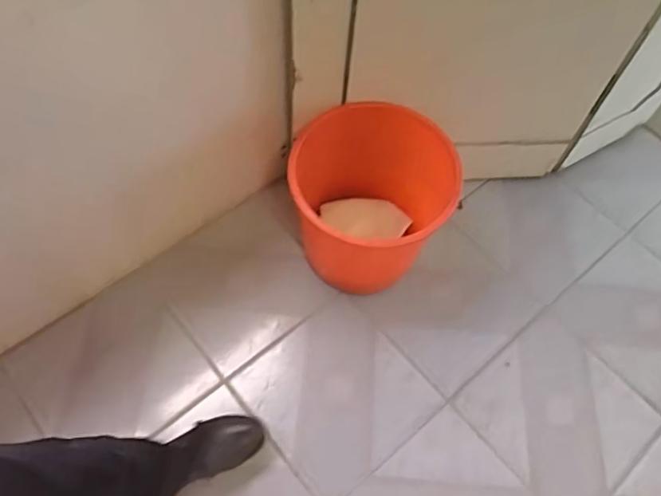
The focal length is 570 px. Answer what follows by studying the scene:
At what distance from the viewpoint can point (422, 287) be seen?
121.2 centimetres

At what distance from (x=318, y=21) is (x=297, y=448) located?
75.6cm

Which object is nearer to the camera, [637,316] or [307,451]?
[307,451]

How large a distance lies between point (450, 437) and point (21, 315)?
34.45 inches

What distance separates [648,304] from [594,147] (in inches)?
15.94

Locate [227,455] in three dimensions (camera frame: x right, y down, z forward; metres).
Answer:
(-0.177, 0.357, 0.979)

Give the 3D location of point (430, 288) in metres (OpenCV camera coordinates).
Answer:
(0.215, 0.086, 1.217)

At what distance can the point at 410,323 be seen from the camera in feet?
3.869

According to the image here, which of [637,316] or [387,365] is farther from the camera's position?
[637,316]

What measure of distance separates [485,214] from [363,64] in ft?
1.531

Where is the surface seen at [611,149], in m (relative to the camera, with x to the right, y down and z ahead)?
(0.725, -0.254, 1.468)

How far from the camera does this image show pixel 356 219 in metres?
1.248

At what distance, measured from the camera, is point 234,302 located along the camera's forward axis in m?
1.231

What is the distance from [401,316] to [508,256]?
297 millimetres

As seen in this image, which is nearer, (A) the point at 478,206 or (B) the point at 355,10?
(B) the point at 355,10

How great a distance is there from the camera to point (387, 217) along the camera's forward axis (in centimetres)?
124.2

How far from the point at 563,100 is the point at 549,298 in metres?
0.425

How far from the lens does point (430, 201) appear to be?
121.9 centimetres

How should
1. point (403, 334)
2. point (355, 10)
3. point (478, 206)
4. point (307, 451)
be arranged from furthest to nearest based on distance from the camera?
point (478, 206)
point (403, 334)
point (307, 451)
point (355, 10)

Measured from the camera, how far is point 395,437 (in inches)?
42.34

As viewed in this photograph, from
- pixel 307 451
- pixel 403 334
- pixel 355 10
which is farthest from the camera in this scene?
pixel 403 334

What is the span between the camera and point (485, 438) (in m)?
1.083

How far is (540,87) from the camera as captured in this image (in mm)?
1185
